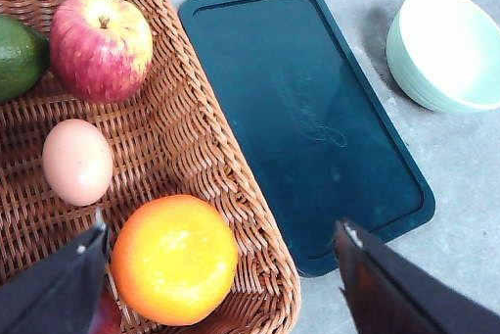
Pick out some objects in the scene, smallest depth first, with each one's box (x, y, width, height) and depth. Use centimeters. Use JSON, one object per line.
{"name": "orange fruit", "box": [111, 195, 127, 130], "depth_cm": 26.0}
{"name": "brown egg", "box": [42, 119, 71, 87], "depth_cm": 28.5}

